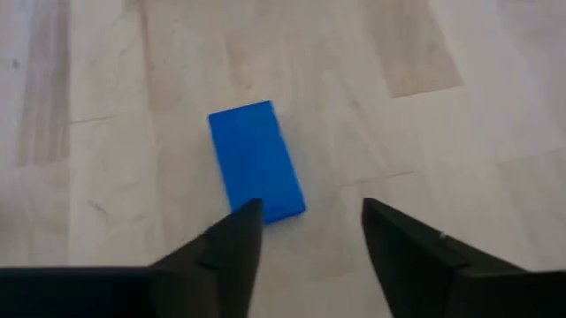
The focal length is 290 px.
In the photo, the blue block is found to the left of the gripper.
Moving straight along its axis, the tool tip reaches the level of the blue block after 3 cm.
